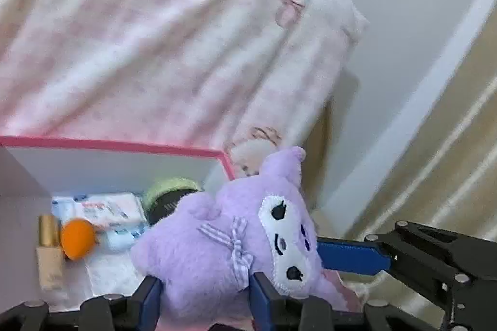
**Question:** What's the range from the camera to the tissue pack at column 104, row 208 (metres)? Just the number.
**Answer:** 0.410

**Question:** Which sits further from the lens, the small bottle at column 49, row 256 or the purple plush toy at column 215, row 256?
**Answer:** small bottle

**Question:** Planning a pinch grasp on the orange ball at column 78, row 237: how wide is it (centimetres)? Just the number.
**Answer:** 4.0

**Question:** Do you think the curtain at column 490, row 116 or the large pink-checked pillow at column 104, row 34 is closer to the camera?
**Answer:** large pink-checked pillow

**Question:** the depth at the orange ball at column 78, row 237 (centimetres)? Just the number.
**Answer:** 35.5

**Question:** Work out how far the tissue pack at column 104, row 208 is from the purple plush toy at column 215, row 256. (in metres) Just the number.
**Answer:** 0.287

